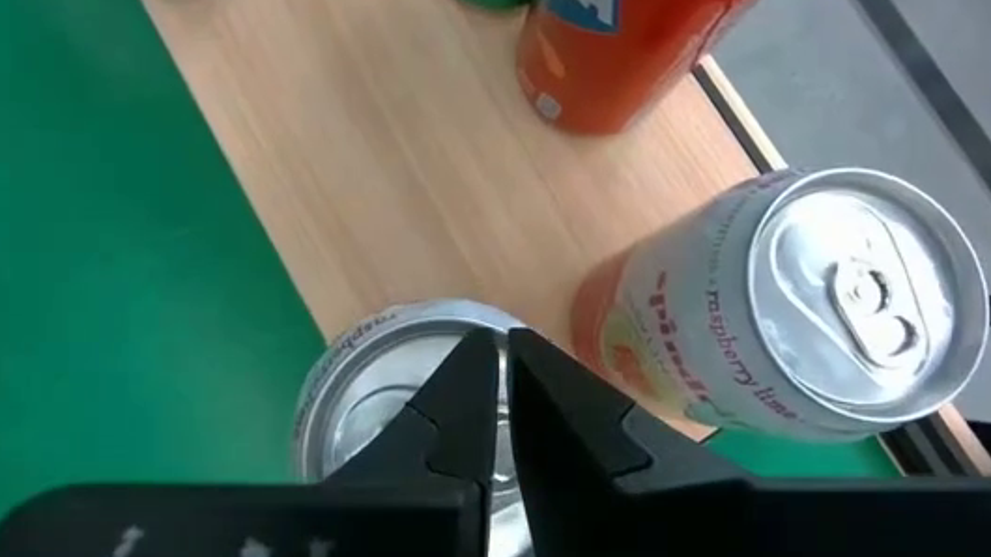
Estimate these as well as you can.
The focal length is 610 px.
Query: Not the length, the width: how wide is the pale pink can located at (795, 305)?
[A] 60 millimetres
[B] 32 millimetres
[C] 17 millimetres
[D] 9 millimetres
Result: A
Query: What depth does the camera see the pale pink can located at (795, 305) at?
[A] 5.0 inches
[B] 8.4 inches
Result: A
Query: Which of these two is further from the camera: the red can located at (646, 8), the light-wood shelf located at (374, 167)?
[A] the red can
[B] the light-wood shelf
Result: B
